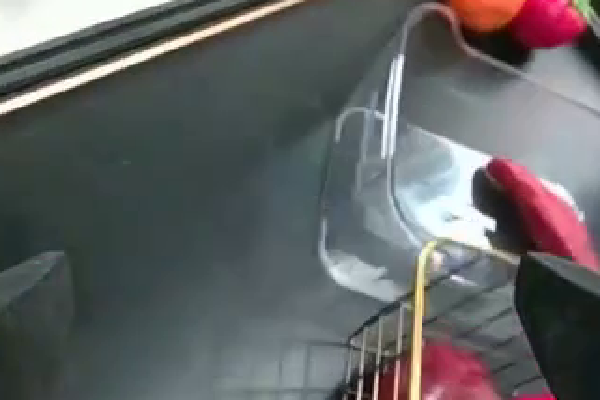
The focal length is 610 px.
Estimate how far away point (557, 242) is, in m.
0.438
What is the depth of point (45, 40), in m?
0.371
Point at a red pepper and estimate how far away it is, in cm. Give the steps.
Position in the image: (556, 230)
Edges: (525, 228), (566, 202)
Span in the image = sqrt((566 - 525)^2 + (228 - 202)^2) = 49 px
Actual span: about 3.5 cm
Distance from the camera = focal length * actual span / span in the image = 610 * 3.5 / 49 = 43.6 cm
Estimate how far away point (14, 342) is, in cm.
8.5
